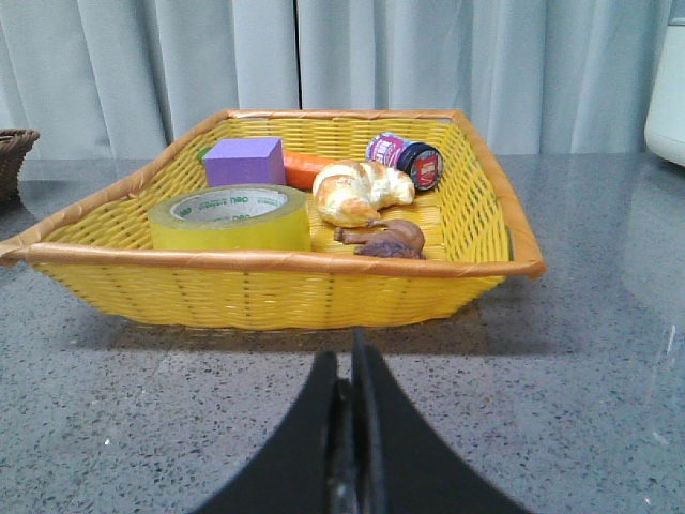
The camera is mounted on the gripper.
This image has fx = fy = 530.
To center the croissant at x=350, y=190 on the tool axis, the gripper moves 0.4 cm right and 4.4 cm down.
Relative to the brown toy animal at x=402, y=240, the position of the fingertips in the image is lower.
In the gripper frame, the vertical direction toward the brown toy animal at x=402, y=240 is down.
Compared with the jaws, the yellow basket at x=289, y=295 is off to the left.
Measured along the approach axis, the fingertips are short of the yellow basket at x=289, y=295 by 16.3 cm.
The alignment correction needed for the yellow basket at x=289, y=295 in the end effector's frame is 3.2 cm left and 5.7 cm down.
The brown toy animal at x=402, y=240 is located 24.4 cm from the end effector's fingertips.
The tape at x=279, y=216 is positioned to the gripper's left.
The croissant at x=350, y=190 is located 34.4 cm from the end effector's fingertips.
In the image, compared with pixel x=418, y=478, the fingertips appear higher.
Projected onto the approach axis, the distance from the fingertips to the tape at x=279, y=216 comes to 23.0 cm.
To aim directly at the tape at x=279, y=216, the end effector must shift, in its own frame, down.
